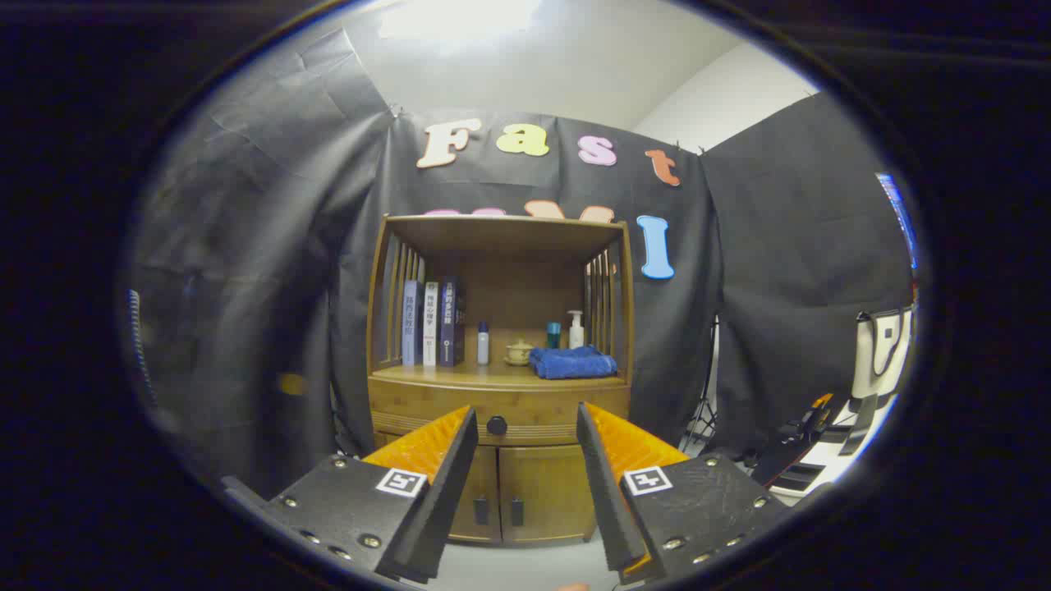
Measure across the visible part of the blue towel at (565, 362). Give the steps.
Actual size ~ 18.7 cm
Endpoints: (531, 364), (614, 360)
Size in pixels = sqrt((614 - 531)**2 + (364 - 360)**2) = 83 px
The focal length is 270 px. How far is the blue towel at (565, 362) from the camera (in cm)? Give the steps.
Distance from the camera = focal length * actual size / size in pixels = 270 * 18.7 / 83 = 60.8 cm
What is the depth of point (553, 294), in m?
0.890
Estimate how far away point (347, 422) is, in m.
0.722
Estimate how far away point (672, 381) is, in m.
0.979
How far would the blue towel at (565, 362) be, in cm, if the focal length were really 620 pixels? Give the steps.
Distance from the camera = focal length * actual size / size in pixels = 620 * 18.7 / 83 = 139.7 cm
